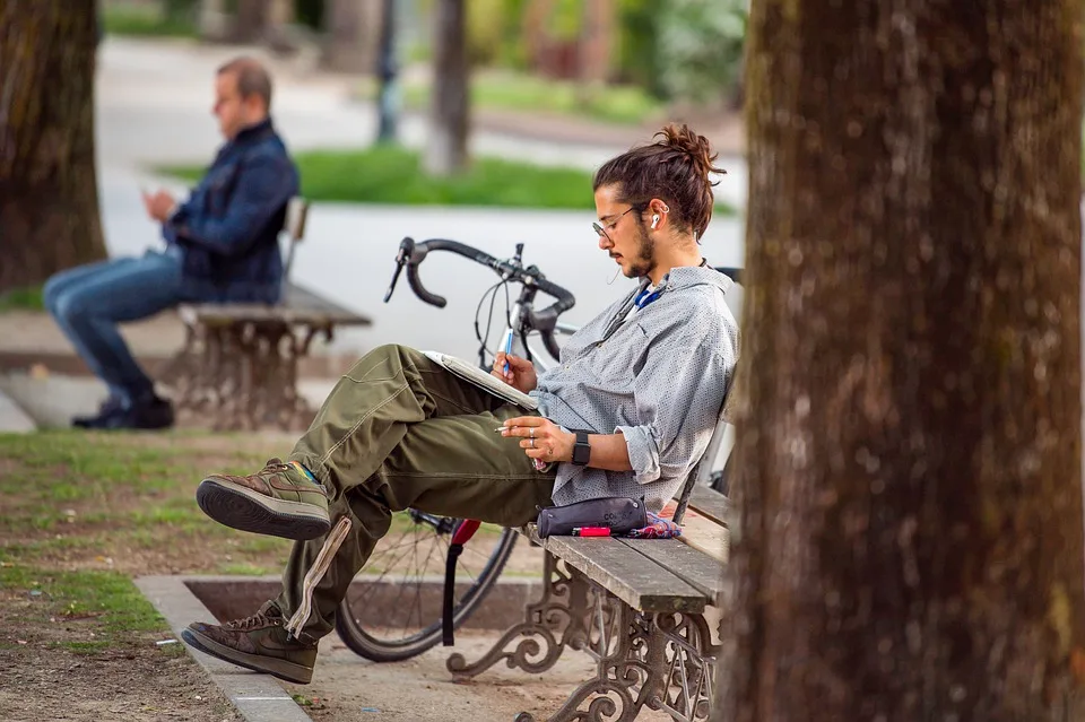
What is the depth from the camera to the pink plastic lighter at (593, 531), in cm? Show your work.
Edges: (572, 532), (610, 531)
Actual span across the view ≈ 9.2 cm
Span in the image = √((610 - 572)² + (532 - 531)²) = 38 px
Focal length ≈ 3540 px
Distance from the camera = focal length · actual span / span in the image = 3540 · 9.2 / 38 = 857.1 cm
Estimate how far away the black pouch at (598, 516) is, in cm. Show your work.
Edges: (537, 520), (647, 515)
Actual span across the view ≈ 26.8 cm
Span in the image = √((647 - 537)² + (520 - 515)²) = 110 px
Distance from the camera = focal length · actual span / span in the image = 3540 · 26.8 / 110 = 862.5 cm
